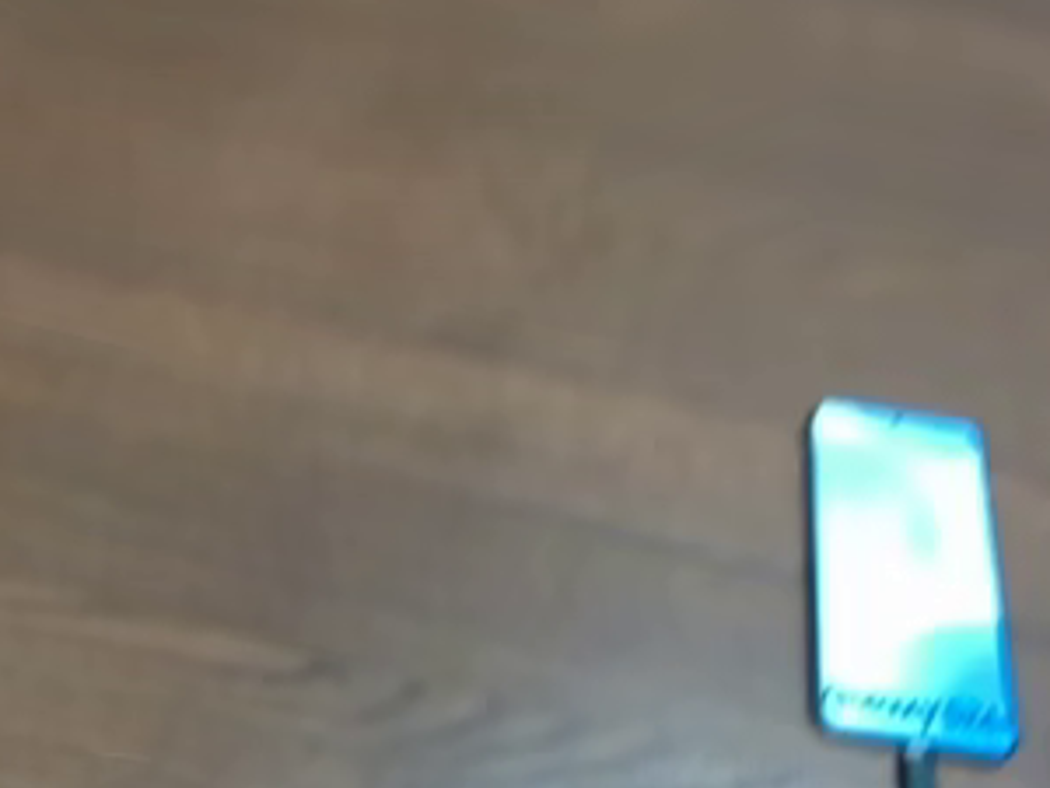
1. What is the depth value of the phone? Answer in inches. Tell me briefly.
About 18.2 inches from the camera.
2. Estimate the phone's real width, not how big it looks in the image. Answer in inches. Tell me briefly.
My estimate is 3.1 inches.
